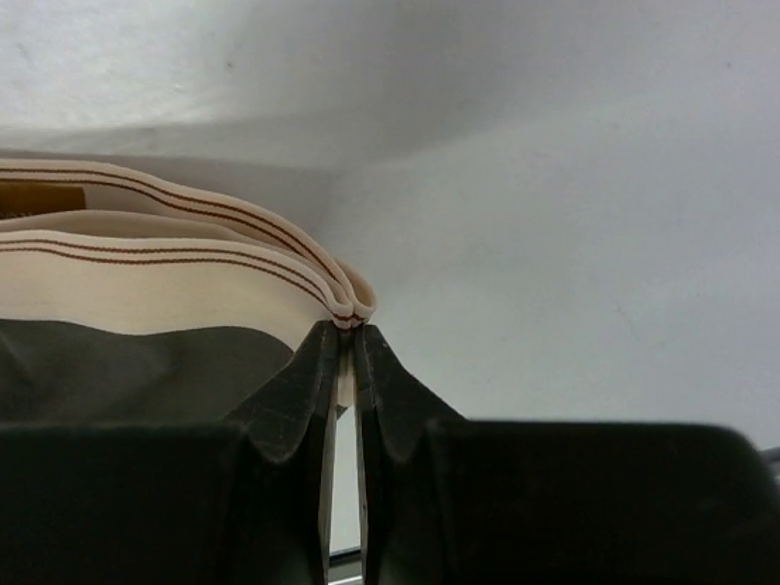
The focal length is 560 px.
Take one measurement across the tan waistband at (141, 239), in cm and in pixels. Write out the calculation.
True size ≈ 4.8 cm
Edges: (130, 334), (150, 176)
Size in pixels = sqrt((150 - 130)^2 + (334 - 176)^2) = 159 px
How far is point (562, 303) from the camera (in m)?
0.24
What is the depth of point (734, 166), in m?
0.21
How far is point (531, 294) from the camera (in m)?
0.24
